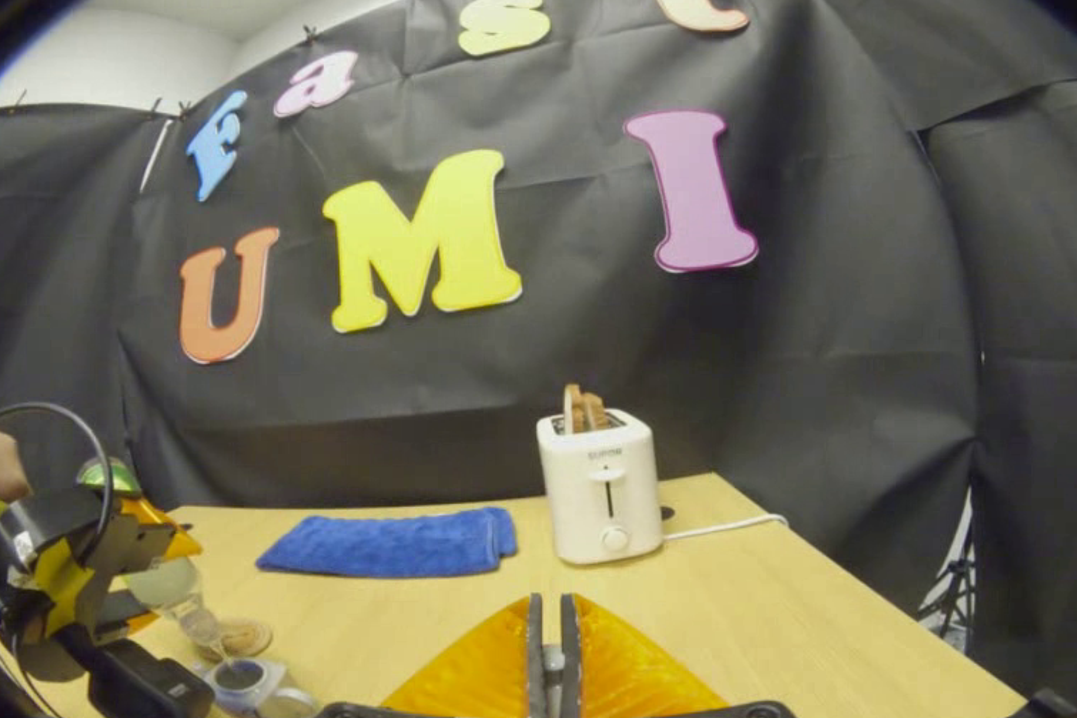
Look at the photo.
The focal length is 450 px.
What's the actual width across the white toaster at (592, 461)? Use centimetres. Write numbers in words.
Twelve centimetres.
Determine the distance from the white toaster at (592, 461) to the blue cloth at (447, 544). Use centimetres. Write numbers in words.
Twenty-four centimetres.
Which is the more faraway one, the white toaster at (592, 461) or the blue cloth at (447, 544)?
The blue cloth.
